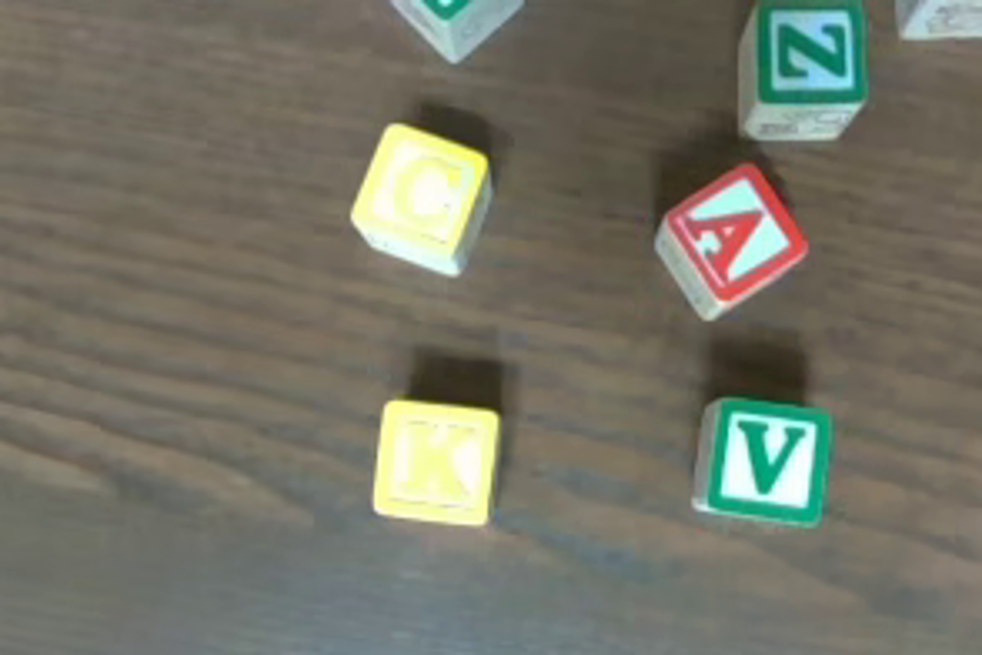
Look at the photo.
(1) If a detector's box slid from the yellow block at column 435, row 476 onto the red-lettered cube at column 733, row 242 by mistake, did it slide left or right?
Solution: Right
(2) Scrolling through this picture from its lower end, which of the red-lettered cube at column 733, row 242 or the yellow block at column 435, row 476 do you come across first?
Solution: The yellow block
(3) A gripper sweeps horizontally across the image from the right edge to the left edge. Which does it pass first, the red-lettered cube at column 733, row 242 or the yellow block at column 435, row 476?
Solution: The red-lettered cube
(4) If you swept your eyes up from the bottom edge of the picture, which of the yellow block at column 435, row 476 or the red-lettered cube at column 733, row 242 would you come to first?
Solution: The yellow block
